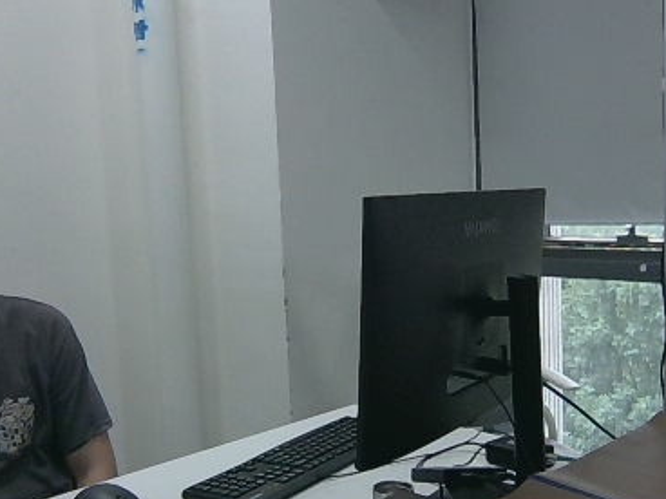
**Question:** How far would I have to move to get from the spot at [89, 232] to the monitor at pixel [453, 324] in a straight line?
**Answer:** The distance is about 1.65m.

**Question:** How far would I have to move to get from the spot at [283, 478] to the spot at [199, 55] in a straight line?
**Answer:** The distance is about 1.48m.

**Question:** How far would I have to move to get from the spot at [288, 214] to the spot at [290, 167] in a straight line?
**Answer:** The distance is about 0.13m.

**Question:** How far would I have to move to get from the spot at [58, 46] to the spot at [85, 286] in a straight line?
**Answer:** The distance is about 0.68m.

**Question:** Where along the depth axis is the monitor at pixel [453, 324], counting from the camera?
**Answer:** The camera is 1.09m from the monitor at pixel [453, 324].

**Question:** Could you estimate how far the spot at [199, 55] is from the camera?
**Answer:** Maybe 2.41m.

